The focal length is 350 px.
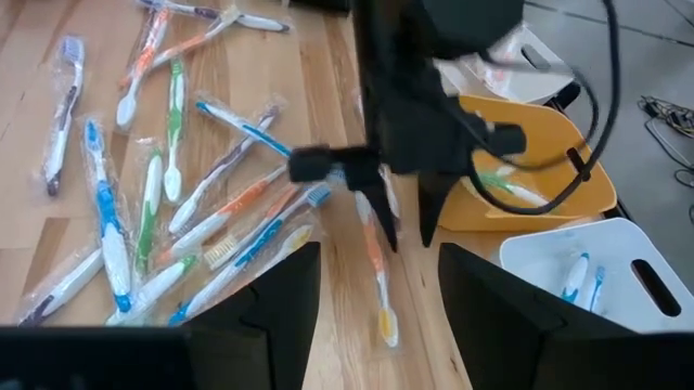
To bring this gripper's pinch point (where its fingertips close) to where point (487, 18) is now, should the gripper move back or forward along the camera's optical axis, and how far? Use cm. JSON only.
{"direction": "forward", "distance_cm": 6.5}

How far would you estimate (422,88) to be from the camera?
0.24 metres

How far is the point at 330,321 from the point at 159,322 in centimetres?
12.8

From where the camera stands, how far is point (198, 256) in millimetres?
279

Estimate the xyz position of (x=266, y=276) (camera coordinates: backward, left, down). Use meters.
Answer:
(-0.080, 0.018, 0.018)

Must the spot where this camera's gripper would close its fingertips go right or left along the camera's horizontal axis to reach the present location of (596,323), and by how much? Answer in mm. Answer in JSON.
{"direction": "right", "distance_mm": 33}

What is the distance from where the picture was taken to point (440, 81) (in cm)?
24.6

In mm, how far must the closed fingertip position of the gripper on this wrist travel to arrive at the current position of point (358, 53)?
192

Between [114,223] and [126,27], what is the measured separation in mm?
263

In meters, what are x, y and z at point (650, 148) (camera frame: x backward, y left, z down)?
(-2.460, -2.137, -0.334)

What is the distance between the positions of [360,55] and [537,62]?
408 millimetres

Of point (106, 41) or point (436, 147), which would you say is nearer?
point (436, 147)

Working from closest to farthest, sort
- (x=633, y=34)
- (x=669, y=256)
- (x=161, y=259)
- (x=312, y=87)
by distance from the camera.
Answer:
(x=161, y=259), (x=312, y=87), (x=669, y=256), (x=633, y=34)

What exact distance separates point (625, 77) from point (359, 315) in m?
3.75

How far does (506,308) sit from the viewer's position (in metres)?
0.07

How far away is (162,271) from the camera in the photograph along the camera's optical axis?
10.27 inches

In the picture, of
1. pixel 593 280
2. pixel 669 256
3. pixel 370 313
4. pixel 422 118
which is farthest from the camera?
pixel 669 256

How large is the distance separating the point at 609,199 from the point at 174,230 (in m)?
0.44

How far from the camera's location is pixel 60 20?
375 mm

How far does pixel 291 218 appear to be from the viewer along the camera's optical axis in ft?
1.07

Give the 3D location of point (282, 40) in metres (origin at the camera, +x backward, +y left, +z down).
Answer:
(-0.473, 0.087, -0.210)

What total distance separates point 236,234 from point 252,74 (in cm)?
21.6

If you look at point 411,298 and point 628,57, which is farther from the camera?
point 628,57

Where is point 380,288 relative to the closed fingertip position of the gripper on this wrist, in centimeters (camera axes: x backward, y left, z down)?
(-21.2, -2.0, 6.6)

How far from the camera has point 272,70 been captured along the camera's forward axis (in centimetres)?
43.5

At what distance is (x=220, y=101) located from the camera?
383 mm

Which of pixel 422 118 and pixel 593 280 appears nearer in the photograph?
pixel 422 118
